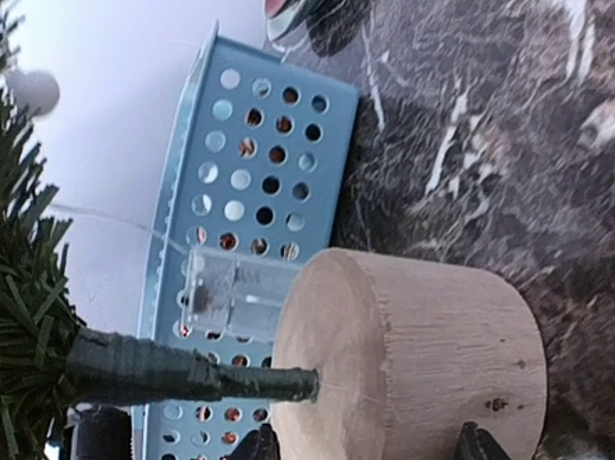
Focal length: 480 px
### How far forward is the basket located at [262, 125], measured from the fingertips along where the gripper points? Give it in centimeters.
15.3 cm.

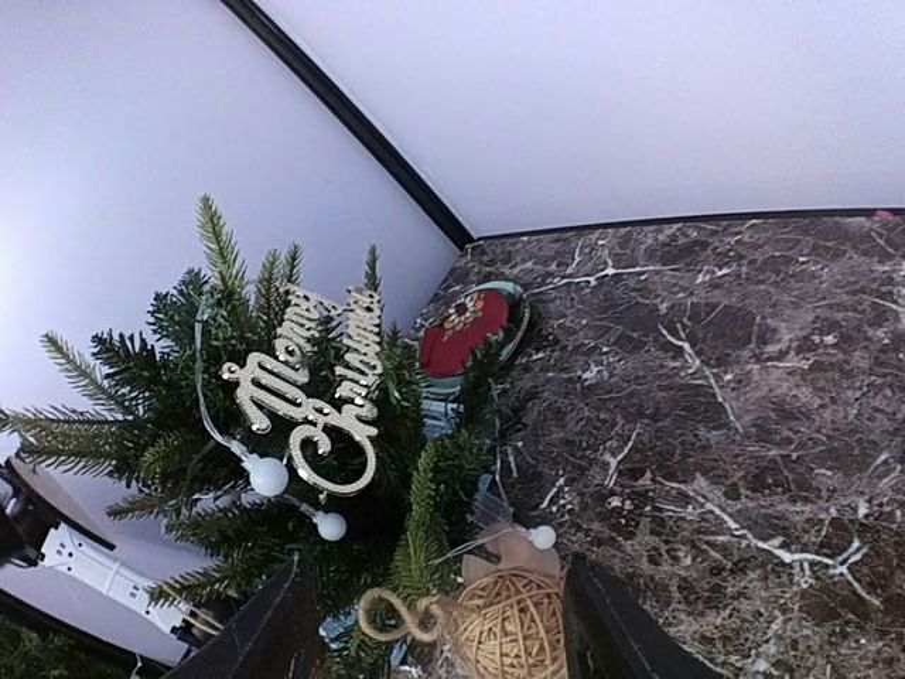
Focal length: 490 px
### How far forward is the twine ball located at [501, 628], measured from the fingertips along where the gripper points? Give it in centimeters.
3.9 cm.

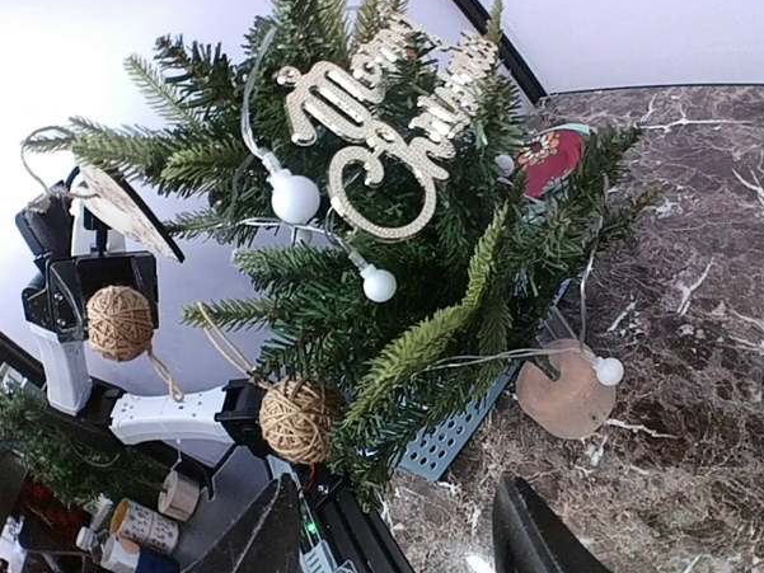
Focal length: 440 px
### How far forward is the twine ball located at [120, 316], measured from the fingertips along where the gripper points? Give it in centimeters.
15.0 cm.

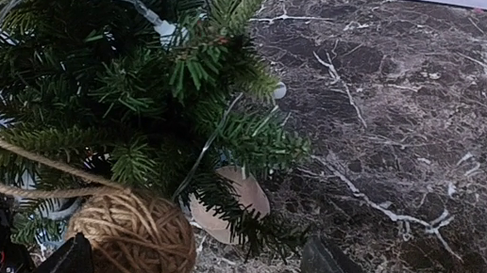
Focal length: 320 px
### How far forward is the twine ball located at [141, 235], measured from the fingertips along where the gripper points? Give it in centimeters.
0.9 cm.

